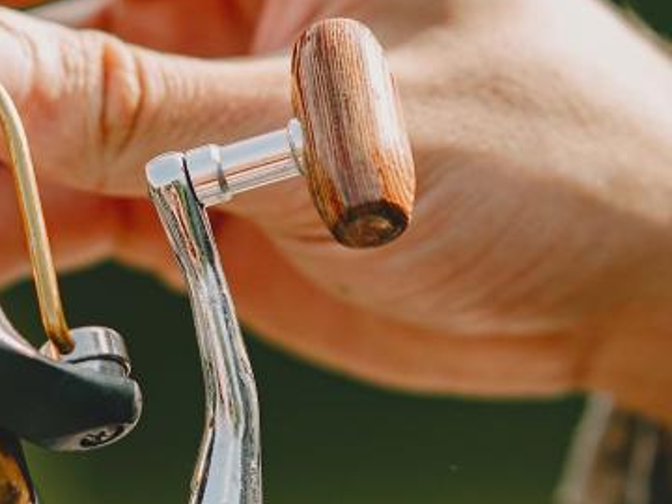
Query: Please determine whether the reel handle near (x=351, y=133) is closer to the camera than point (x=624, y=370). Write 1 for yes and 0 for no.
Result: 1
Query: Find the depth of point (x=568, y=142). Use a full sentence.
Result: Point (x=568, y=142) appears at a camera distance of 61.2 cm.
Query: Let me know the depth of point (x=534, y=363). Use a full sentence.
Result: The range from the camera to point (x=534, y=363) is 68.2 cm.
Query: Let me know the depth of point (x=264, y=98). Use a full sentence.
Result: The distance from the camera to point (x=264, y=98) comes out to 57.9 cm.
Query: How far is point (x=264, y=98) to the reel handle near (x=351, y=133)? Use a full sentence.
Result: The actual distance between point (x=264, y=98) and the reel handle near (x=351, y=133) is close to 11.5 cm.
